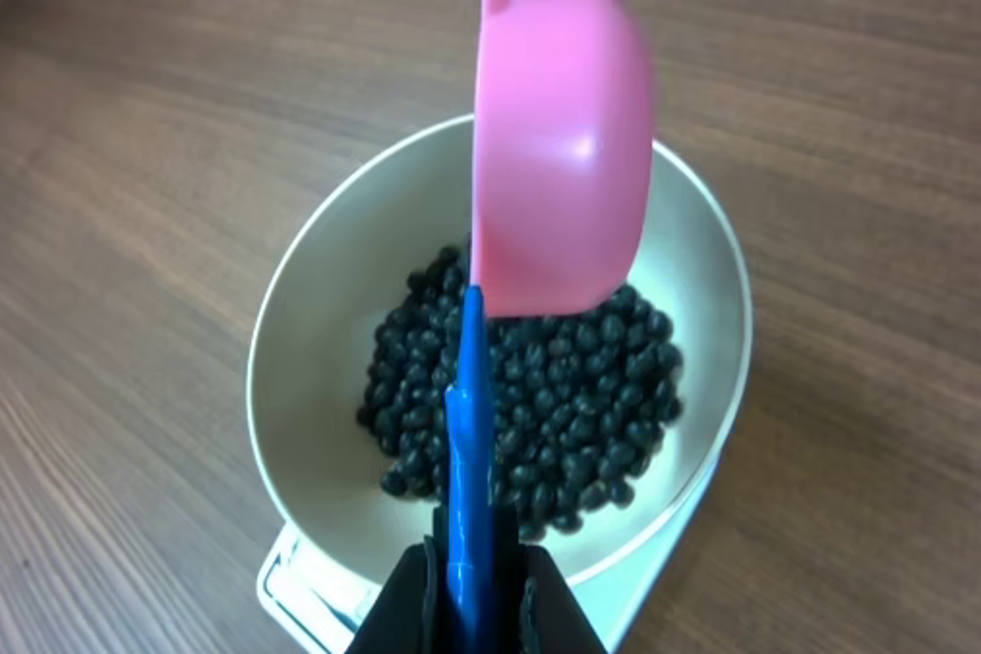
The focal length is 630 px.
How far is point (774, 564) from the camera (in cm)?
23.6
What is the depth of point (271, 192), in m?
0.409
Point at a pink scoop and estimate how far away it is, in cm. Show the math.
Location: (562, 89)
Opposite edges: (475, 157), (651, 157)
Apparent size = 651 - 475 = 176 px
Real size ≈ 3.5 cm
Depth = focal length · real size / apparent size = 630 · 3.5 / 176 = 12.5 cm
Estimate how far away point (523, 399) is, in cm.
23.3
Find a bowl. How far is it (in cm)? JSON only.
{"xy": [395, 213], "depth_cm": 25.5}
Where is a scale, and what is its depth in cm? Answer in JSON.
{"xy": [314, 596], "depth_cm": 28.0}
